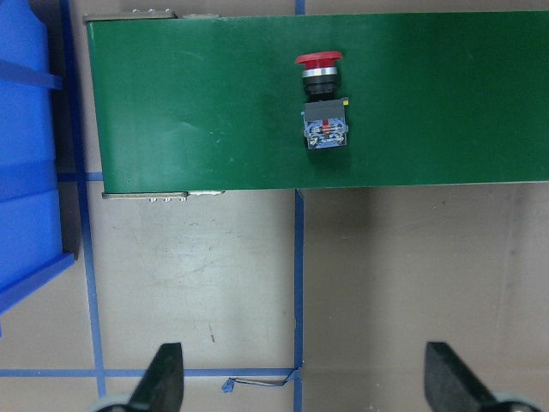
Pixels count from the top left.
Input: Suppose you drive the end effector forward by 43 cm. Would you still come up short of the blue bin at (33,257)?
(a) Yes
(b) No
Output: b
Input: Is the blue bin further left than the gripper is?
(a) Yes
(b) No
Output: a
